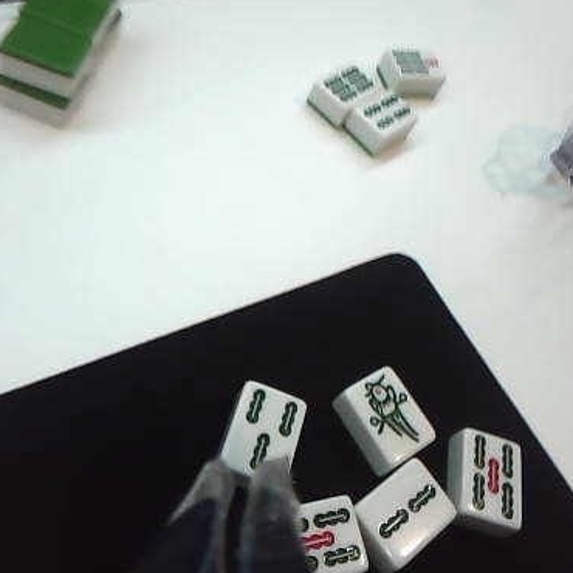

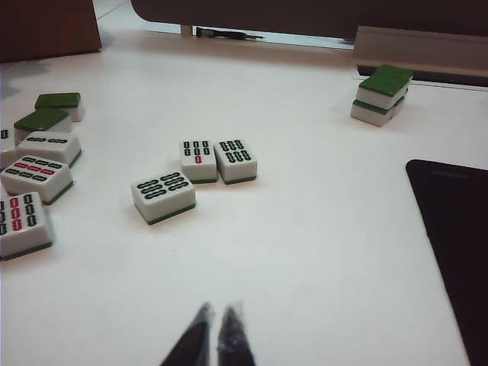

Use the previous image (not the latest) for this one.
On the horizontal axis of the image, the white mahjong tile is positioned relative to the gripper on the right.
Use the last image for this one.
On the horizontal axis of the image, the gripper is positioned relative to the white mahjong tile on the right.
